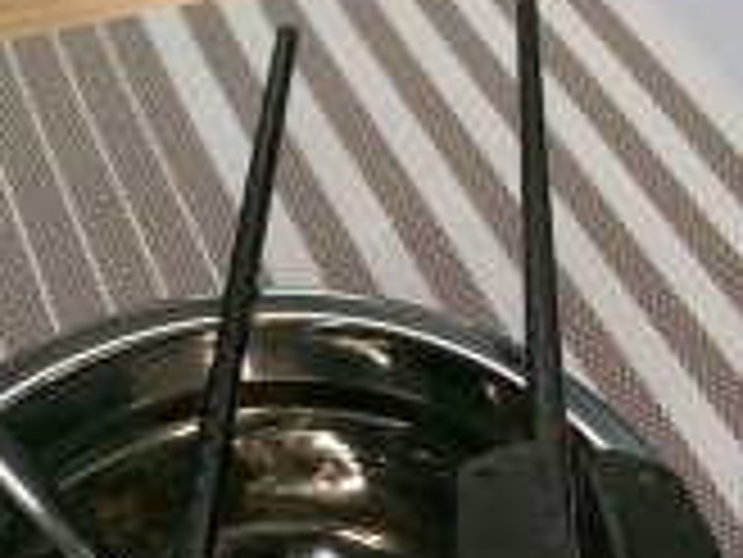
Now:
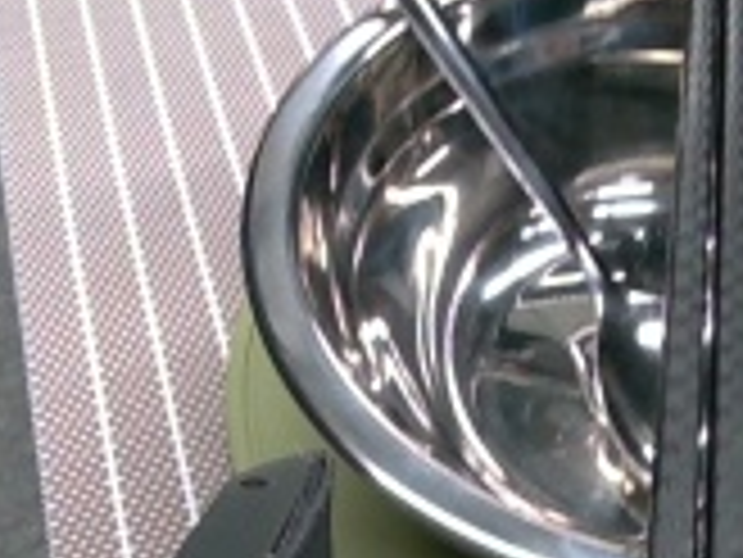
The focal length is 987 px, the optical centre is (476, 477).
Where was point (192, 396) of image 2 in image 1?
out of view
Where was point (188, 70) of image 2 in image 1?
out of view
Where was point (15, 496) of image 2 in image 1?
out of view
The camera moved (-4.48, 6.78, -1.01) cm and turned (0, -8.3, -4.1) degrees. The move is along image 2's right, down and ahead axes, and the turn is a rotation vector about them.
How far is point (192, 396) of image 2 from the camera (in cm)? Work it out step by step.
Match in image 1: out of view, so can't triangulate
Estimated depth: about 19.3 cm
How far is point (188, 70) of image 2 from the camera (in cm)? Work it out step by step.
Match in image 1: out of view, so can't triangulate
Estimated depth: about 24.4 cm
